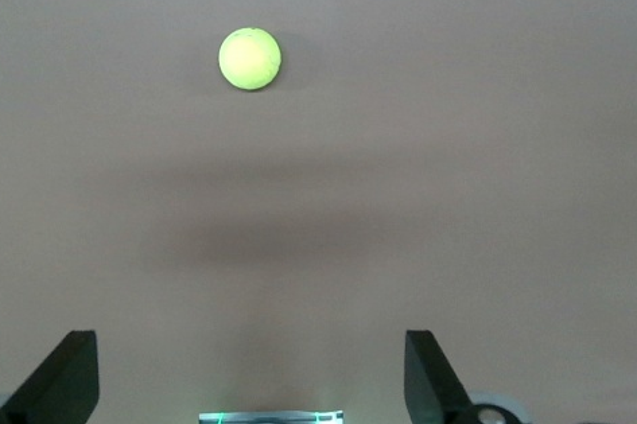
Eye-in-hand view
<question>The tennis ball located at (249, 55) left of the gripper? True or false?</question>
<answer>True.</answer>
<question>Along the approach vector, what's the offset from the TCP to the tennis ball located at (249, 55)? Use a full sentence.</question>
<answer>The forward distance from the fingertips along the gripper's pointing direction to the tennis ball located at (249, 55) is 38.6 cm.</answer>
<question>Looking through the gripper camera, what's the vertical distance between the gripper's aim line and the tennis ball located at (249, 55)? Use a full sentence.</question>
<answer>In end-effector coordinates, the vertical delta from the gripper's pointing axis to the tennis ball located at (249, 55) is 11.7 cm up.</answer>
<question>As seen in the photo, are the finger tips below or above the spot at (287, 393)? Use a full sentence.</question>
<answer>The finger tips appear above the spot at (287, 393) in the photo.</answer>
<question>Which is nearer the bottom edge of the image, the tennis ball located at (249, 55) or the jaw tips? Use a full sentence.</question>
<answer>The jaw tips are closer to the bottom edge than the tennis ball located at (249, 55).</answer>
